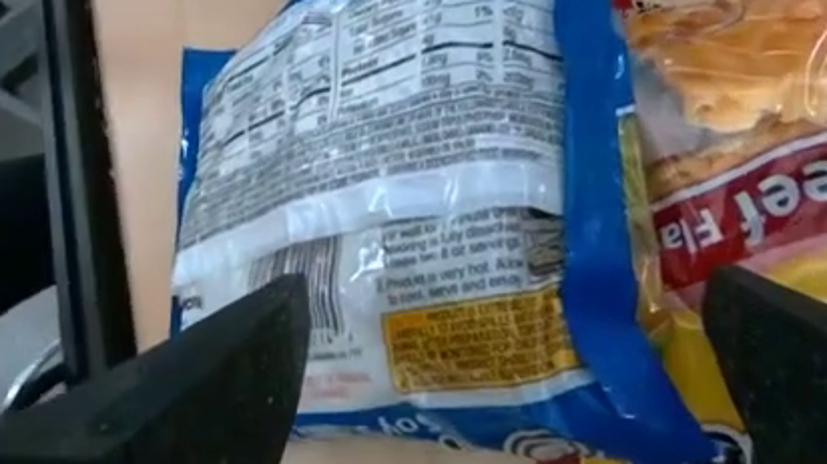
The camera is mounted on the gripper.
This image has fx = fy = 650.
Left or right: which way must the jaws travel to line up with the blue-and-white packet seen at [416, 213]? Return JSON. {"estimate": "left"}
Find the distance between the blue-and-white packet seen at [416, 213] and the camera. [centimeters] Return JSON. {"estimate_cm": 11.2}
